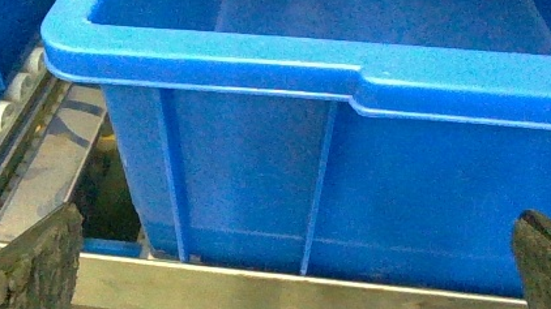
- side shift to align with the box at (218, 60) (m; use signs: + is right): -0.016
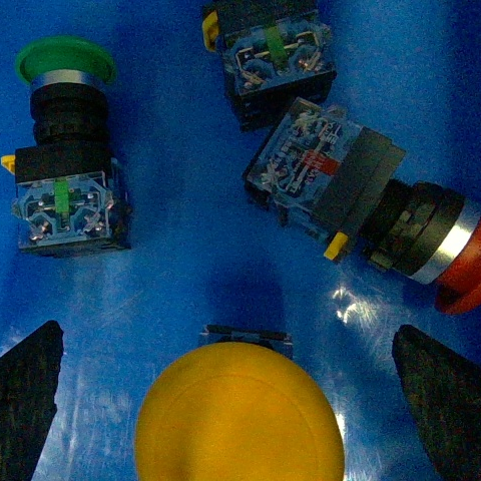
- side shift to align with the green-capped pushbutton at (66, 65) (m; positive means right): -0.053
